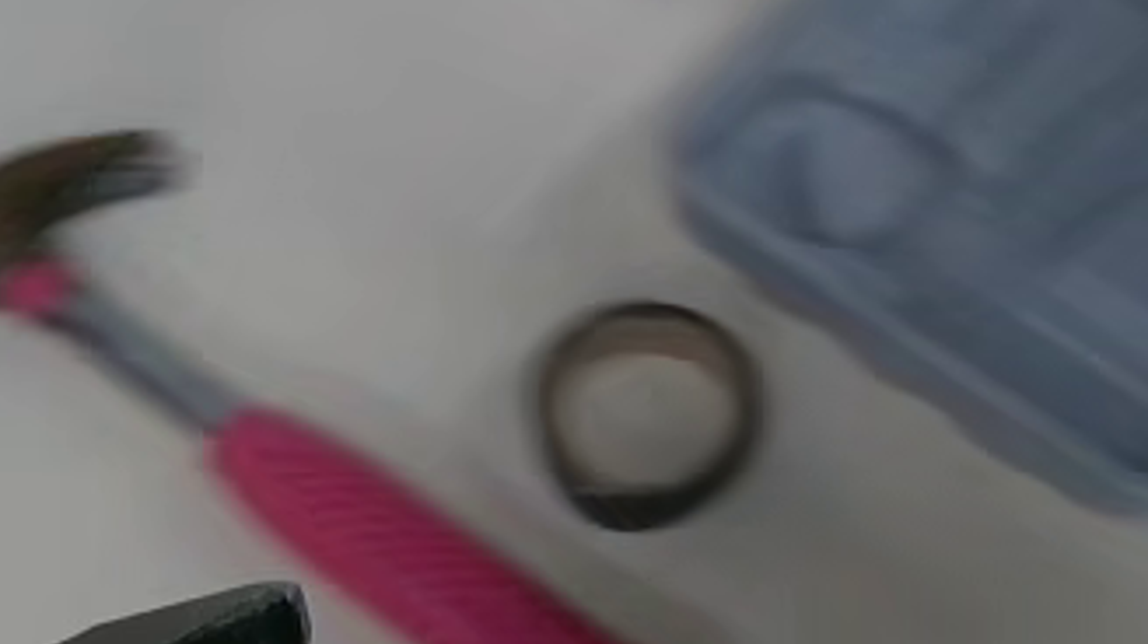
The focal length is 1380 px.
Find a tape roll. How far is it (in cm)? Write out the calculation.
Location: (624, 334)
Opposite edges: (537, 416), (761, 416)
Size in the image = 761 - 537 = 224 px
Physical size ~ 4.2 cm
Depth = focal length * physical size / size in the image = 1380 * 4.2 / 224 = 25.9 cm
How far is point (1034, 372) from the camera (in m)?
0.255
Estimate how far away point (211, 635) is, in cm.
8.4
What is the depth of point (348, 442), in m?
0.255
